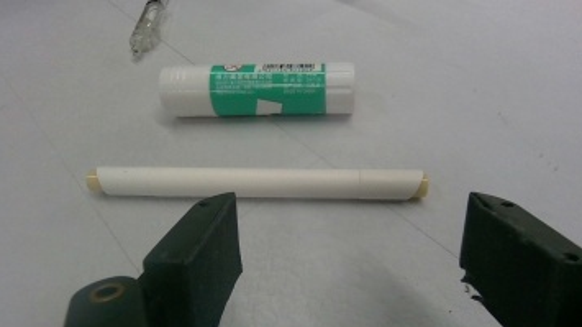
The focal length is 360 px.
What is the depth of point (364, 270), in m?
0.14
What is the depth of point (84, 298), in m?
0.06
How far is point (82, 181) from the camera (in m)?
0.17
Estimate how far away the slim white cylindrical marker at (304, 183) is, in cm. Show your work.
Real size ≈ 14.9 cm
Opposite edges: (87, 181), (426, 185)
Size in pixels = sqrt((426 - 87)^2 + (185 - 181)^2) = 339 px
Depth = focal length * real size / size in pixels = 360 * 14.9 / 339 = 15.8 cm
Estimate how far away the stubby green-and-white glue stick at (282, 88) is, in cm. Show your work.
Real size ≈ 9.6 cm
Opposite edges: (159, 91), (353, 87)
Size in pixels = sqrt((353 - 159)^2 + (91 - 87)^2) = 194 px
Depth = focal length * real size / size in pixels = 360 * 9.6 / 194 = 17.8 cm
